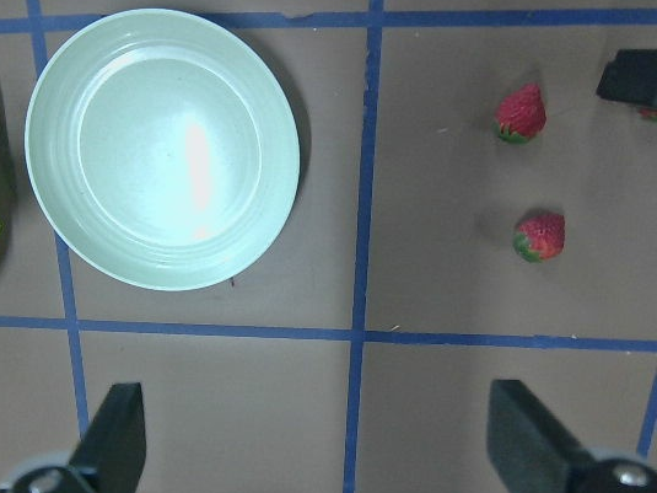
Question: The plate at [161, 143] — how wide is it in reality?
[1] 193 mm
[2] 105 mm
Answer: [1] 193 mm

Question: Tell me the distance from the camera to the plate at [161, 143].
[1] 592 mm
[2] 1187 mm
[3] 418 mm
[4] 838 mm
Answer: [3] 418 mm

